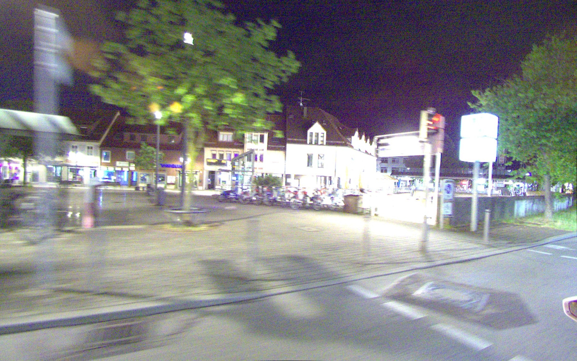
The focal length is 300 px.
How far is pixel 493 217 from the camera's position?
1269 cm

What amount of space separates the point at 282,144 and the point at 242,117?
36.7 metres

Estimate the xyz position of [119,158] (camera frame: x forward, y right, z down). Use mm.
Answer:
(43837, -25395, -3366)

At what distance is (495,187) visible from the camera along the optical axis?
210 feet

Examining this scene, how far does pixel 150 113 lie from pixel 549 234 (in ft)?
41.0

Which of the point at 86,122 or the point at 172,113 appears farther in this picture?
the point at 86,122

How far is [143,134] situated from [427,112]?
164 feet

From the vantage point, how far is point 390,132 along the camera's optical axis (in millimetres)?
12612

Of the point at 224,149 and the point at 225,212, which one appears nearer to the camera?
the point at 225,212

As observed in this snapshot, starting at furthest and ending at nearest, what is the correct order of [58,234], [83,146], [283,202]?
[83,146]
[283,202]
[58,234]

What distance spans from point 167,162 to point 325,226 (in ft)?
132

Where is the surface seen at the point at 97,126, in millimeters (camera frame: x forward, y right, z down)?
(44817, -29267, -8220)

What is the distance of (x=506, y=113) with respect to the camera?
46.7 ft

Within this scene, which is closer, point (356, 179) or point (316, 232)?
point (316, 232)

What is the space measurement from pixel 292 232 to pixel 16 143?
130ft

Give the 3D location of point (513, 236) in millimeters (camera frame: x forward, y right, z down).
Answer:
(8994, 6782, 1554)

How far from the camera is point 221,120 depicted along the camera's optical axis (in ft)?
27.4

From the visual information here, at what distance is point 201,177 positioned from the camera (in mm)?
44727

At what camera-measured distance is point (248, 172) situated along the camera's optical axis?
31.4m

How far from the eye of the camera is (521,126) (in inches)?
484

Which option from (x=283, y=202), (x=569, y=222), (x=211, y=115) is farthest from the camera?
(x=283, y=202)

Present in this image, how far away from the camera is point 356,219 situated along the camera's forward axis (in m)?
11.4

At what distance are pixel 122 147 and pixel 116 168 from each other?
3179 mm
